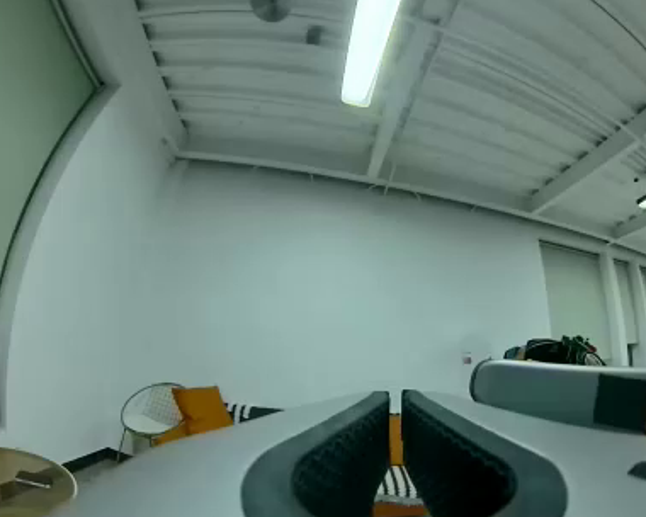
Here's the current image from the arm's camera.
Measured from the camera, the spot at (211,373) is 207.3 centimetres away.
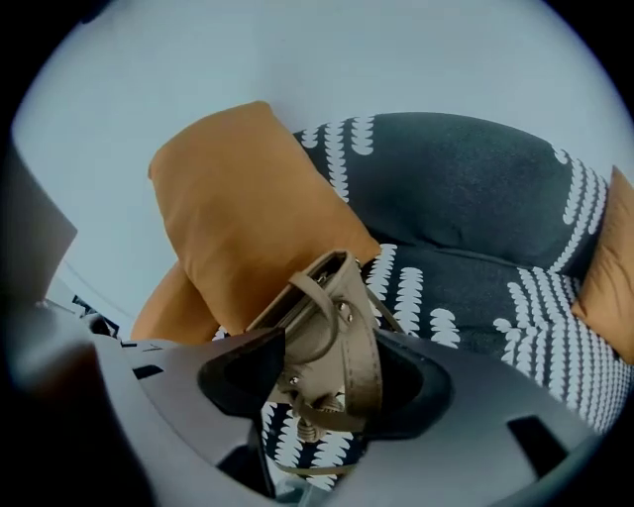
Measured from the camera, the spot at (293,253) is 26.3 centimetres away.
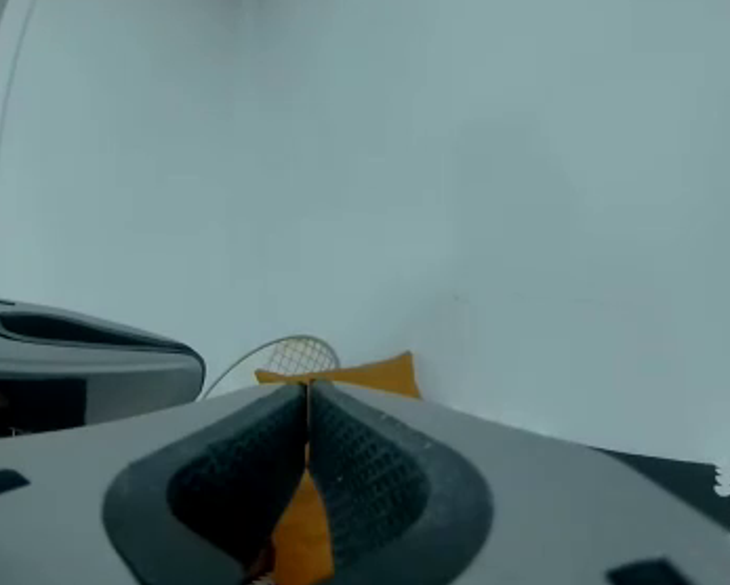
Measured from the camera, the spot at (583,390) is 64.1 centimetres away.
